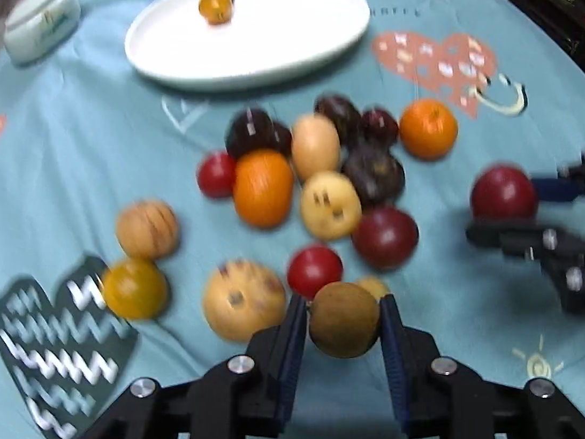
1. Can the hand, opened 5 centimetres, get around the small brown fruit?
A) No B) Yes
B
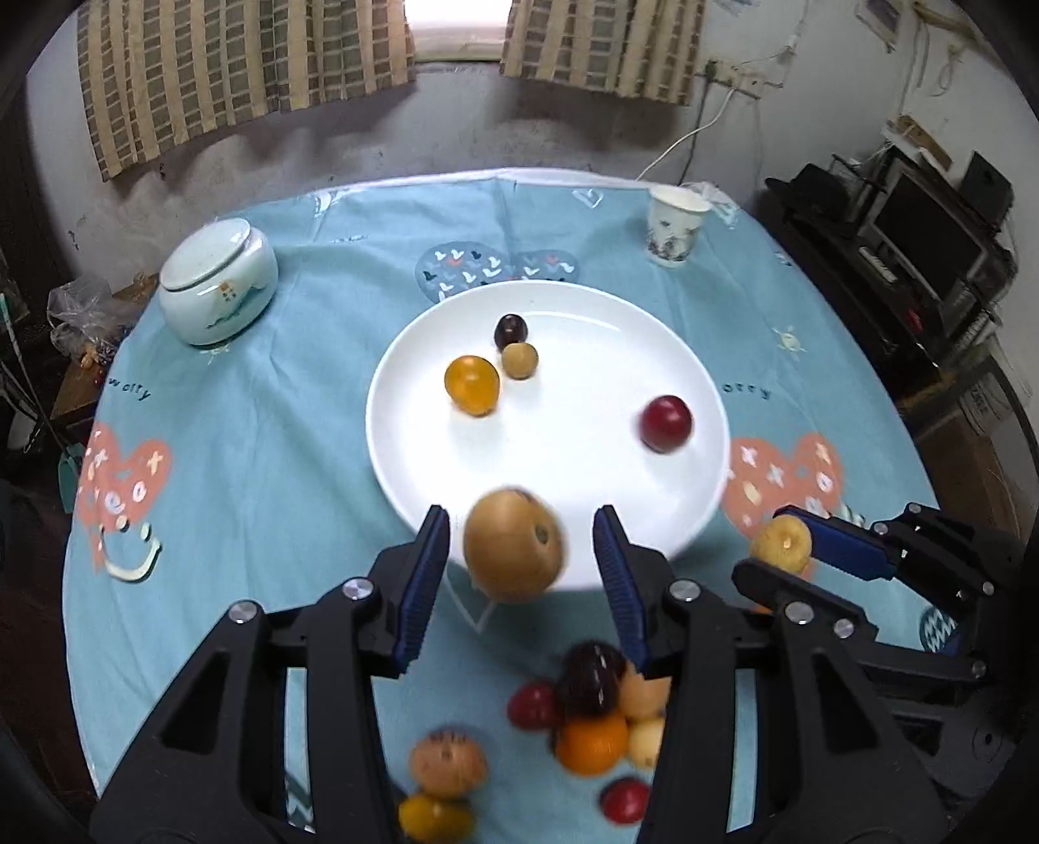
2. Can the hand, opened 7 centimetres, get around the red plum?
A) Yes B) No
A
